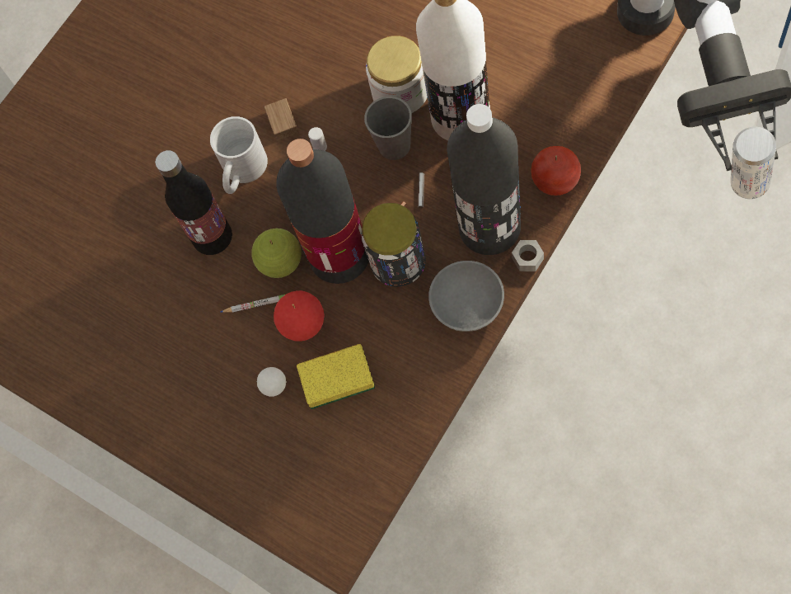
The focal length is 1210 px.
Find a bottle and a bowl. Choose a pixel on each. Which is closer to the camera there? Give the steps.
Bottle: at (485, 181), depth ≈ 150.0 cm
Bowl: at (466, 295), depth ≈ 168.3 cm
Compare the depths: 150.0 < 168.3
Answer: bottle
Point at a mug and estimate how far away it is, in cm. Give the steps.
Position in the image: (236, 143)
Edge pixels: (229, 117), (248, 181)
Span in pixels = √((248 - 229)² + (181 - 117)²) = 67 px
Real span ≈ 9.7 cm
Distance = focal length · real span / span in pixels = 1210 · 9.7 / 67 = 175.2 cm
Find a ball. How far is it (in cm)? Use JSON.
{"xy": [271, 381], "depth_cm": 163.1}
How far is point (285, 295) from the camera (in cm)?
166.0
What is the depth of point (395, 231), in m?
1.60
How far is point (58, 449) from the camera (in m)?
2.65
